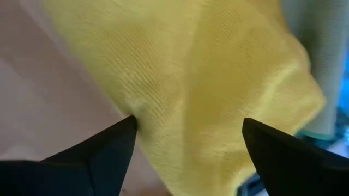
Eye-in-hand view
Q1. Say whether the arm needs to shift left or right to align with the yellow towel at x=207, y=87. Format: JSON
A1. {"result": "right"}

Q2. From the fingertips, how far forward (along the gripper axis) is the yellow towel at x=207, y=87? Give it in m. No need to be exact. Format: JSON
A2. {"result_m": 0.04}

